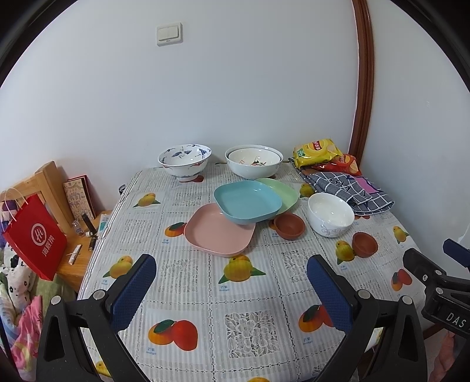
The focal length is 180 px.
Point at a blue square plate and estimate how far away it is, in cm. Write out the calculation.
Location: (247, 202)
Opposite edges: (219, 207), (279, 196)
Apparent size = √((279 − 219)² + (207 − 196)²) = 61 px
True size ≈ 13.9 cm
Distance = focal length × true size / apparent size = 180 × 13.9 / 61 = 41.0 cm
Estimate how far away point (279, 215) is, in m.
0.399
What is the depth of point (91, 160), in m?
0.601
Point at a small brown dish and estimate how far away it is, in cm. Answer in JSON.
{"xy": [364, 244], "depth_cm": 33.7}
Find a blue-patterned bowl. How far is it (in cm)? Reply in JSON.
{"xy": [188, 154], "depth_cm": 63.5}
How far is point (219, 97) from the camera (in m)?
0.559
